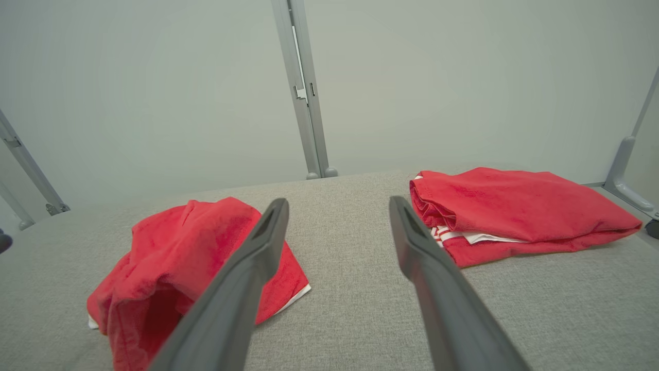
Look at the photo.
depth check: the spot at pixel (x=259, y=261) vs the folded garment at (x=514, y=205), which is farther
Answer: folded garment at (x=514, y=205)
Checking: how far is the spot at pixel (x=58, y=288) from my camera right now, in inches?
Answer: 11.9
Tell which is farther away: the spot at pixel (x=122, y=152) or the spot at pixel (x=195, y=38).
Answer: spot at pixel (x=122, y=152)
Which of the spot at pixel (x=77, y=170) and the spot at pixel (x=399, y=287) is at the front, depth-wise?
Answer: spot at pixel (x=399, y=287)
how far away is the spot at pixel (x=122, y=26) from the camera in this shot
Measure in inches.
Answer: 24.0
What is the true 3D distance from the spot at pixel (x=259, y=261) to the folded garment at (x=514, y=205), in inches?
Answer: 12.5
